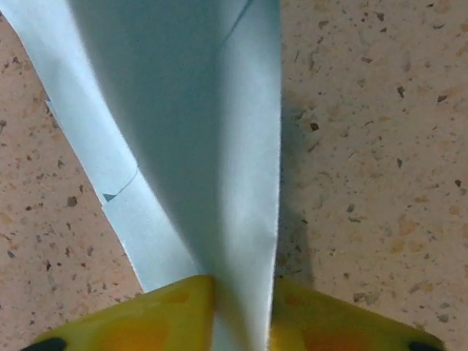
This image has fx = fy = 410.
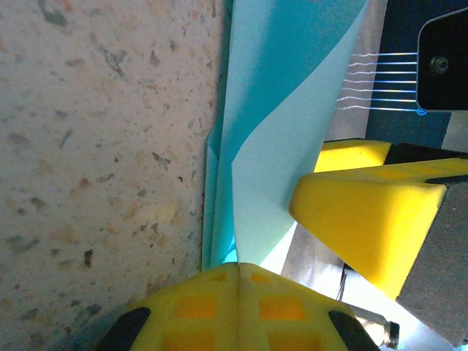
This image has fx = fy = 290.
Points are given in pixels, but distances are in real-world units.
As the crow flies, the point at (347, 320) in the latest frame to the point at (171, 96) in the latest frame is 63 mm.
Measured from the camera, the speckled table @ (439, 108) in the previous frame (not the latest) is 95 mm away.
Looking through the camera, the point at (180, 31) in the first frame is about 109 mm away.
